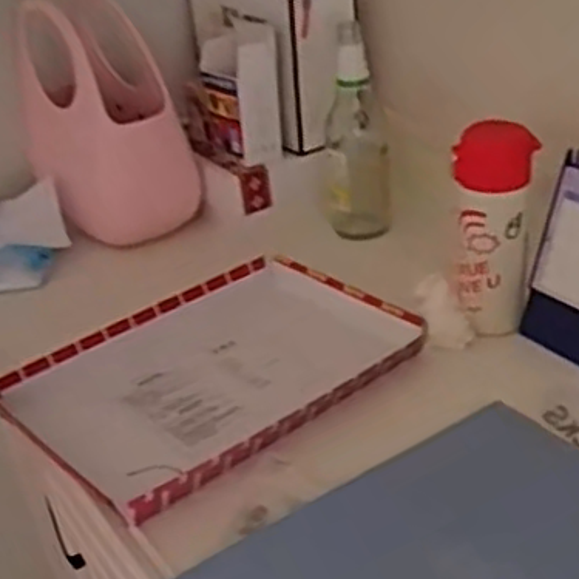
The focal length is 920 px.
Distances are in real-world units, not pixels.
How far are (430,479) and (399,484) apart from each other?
2.5 centimetres

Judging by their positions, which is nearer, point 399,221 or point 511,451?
point 511,451

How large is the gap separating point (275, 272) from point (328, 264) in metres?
0.136

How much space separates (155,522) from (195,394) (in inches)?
6.05

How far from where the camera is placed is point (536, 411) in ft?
2.516

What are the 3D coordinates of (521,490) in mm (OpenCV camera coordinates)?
(182, 157, 710)

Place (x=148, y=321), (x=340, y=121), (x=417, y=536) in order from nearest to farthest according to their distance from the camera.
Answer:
1. (x=417, y=536)
2. (x=148, y=321)
3. (x=340, y=121)

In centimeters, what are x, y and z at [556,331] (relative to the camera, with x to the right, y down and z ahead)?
(24.3, 3.8, 83.1)

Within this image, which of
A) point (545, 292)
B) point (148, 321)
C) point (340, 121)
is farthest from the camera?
point (340, 121)

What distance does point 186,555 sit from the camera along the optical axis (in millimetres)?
717

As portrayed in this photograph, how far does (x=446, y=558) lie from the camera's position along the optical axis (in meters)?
0.691

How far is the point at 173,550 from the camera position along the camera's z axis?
71.5 centimetres

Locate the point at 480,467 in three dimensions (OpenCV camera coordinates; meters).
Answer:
(0.152, 0.141, 0.721)

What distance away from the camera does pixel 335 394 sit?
79.2 centimetres

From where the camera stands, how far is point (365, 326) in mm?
857

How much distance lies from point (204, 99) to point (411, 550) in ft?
1.955

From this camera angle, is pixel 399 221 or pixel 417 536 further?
pixel 399 221

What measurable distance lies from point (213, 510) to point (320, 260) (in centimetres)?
42.8

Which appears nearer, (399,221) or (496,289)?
(496,289)

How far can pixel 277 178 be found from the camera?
1074 mm

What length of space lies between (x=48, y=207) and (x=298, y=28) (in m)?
0.346

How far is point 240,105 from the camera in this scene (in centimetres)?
101.1

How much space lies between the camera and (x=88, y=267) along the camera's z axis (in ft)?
3.487
